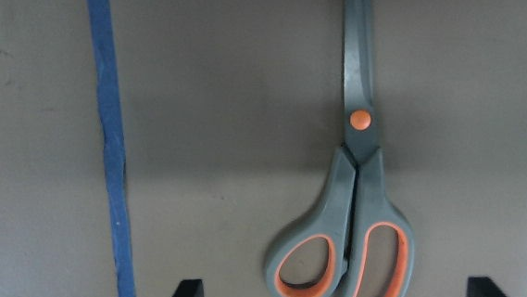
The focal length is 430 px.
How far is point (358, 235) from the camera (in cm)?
22.5
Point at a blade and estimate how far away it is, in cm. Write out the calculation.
Location: (363, 142)
Edge pixels: (344, 52), (372, 50)
Apparent span = √((372 − 344)² + (52 − 50)²) = 28 px
Physical span ≈ 1.4 cm
Depth = focal length × physical span ÷ apparent span = 430 × 1.4 ÷ 28 = 21.5 cm
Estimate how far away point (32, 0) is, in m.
0.194
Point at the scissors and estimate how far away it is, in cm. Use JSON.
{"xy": [355, 207], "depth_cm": 22.5}
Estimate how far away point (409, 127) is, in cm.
21.6
